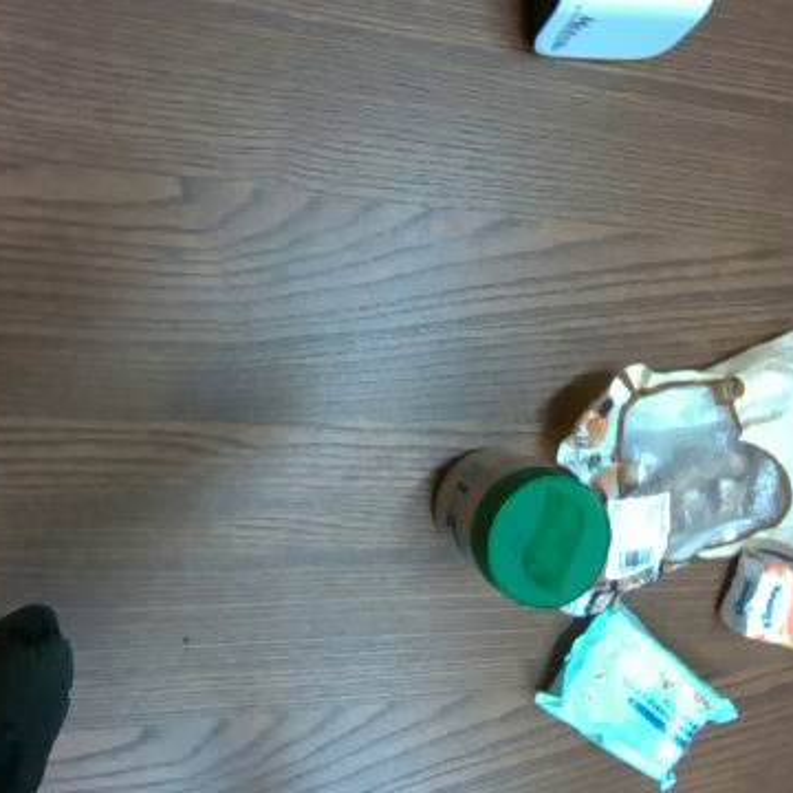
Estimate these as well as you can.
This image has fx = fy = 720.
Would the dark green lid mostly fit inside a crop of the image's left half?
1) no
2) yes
1
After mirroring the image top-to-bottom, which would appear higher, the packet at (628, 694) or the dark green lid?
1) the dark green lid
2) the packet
2
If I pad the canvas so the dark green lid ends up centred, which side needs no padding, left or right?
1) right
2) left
2
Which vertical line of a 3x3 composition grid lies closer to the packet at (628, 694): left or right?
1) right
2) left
1
